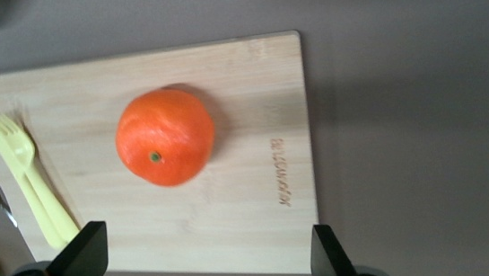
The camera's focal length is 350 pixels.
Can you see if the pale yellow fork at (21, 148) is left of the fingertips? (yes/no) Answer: yes
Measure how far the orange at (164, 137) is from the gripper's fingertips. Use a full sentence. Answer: The gap between the jaw tips and the orange at (164, 137) is about 0.095 meters.
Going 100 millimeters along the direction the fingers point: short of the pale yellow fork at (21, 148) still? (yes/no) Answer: yes
